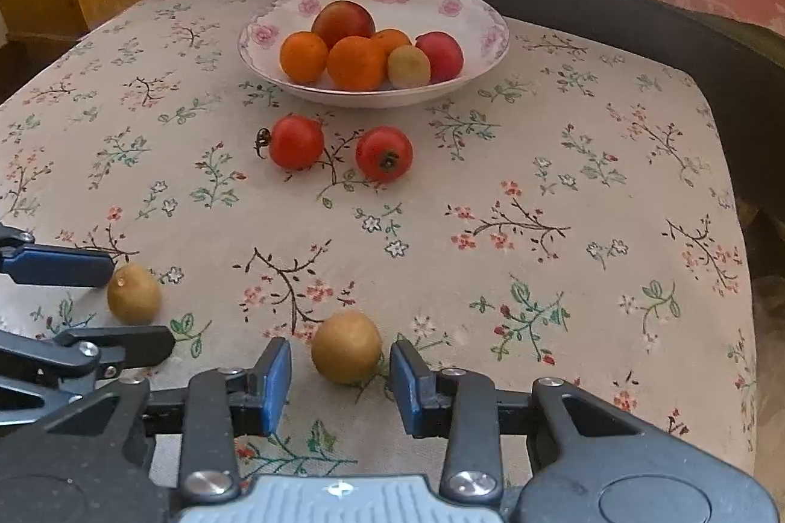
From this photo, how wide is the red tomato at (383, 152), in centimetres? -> 2.8
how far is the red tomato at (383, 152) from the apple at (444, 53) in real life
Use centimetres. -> 9.1
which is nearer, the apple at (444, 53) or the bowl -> apple
